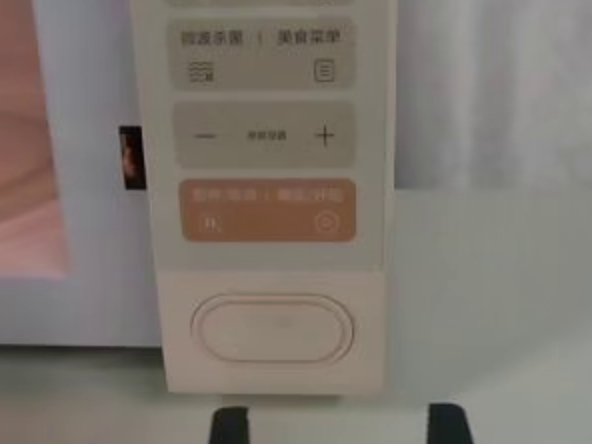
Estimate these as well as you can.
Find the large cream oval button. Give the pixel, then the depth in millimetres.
(275, 331), 284mm
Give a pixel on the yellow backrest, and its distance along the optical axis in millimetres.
no yellow backrest in view
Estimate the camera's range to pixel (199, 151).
257mm
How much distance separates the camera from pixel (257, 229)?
267mm
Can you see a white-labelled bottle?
no
